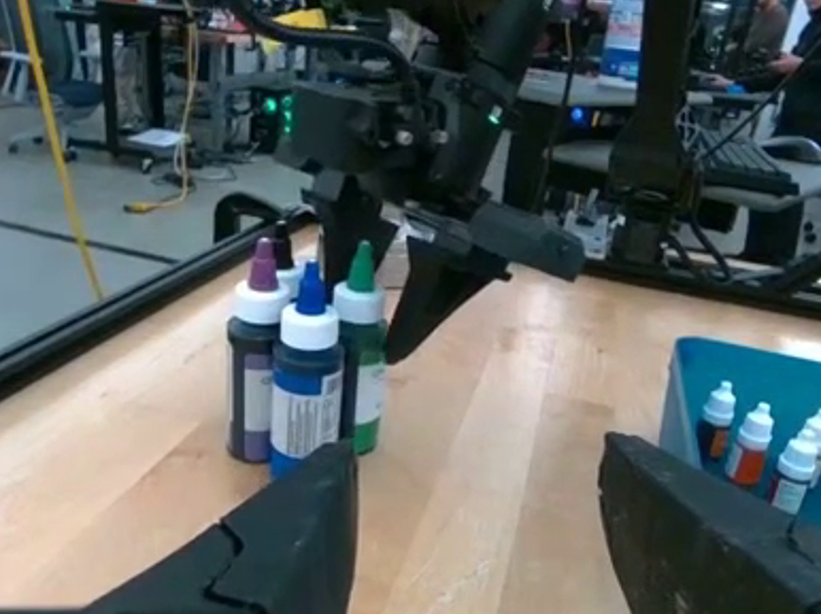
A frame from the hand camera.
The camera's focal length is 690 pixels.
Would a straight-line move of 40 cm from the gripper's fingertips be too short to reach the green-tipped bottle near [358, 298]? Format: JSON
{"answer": false}
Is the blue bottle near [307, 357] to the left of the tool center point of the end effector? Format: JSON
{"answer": true}
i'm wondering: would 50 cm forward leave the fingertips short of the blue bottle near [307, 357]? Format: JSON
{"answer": false}
